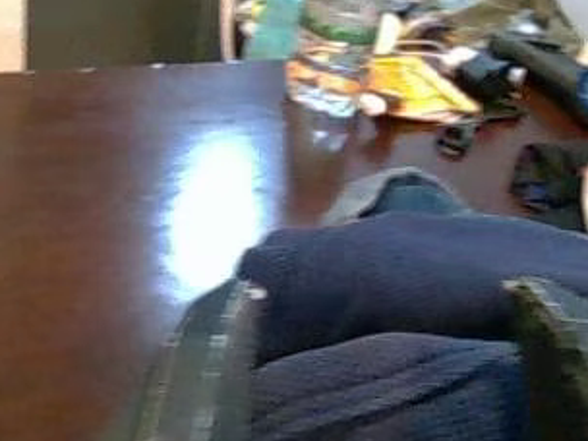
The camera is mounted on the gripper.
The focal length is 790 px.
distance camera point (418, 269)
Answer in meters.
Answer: Around 0.140 meters.
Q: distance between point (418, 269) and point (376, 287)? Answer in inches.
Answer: Around 0.3 inches.
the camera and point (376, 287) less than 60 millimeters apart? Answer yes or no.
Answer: No.
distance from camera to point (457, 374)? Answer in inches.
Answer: Around 4.4 inches.
